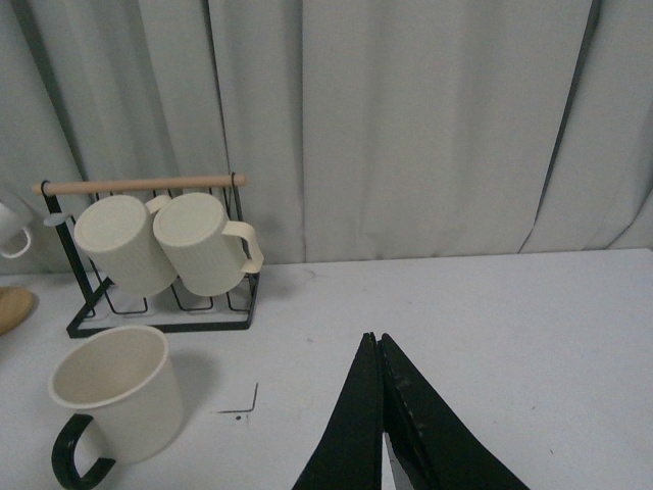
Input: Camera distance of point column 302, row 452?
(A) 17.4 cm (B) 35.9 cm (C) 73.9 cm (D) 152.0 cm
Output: B
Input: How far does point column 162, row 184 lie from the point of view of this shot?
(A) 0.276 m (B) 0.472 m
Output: B
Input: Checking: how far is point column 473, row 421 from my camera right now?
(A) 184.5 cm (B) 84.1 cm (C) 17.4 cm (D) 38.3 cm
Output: D
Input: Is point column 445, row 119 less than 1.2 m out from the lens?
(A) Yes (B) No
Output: A
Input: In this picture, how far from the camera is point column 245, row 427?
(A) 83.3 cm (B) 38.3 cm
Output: B
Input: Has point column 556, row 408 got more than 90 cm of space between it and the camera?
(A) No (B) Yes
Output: A
